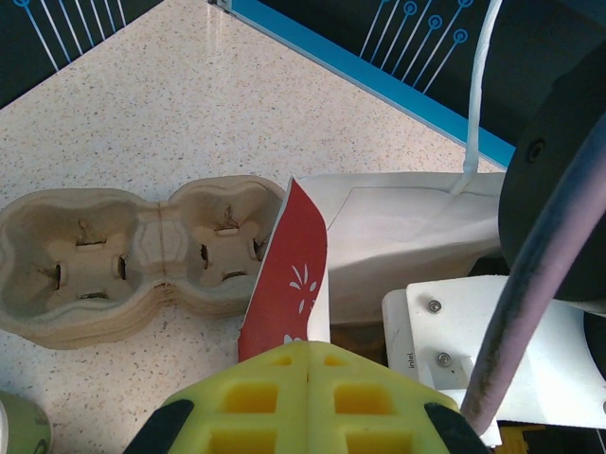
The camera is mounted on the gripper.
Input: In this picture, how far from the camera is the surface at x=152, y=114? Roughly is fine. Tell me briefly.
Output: 43 centimetres, roughly.
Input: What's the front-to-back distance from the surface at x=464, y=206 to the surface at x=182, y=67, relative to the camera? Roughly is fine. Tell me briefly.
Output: Roughly 30 centimetres.
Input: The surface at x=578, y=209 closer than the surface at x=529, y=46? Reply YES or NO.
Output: YES.
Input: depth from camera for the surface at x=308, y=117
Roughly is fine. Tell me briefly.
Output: Approximately 47 centimetres.
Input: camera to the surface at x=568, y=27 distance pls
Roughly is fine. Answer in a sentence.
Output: I'd say 40 centimetres.
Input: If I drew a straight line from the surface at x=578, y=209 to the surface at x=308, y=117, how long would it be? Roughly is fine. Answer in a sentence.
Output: It comes to 43 centimetres.
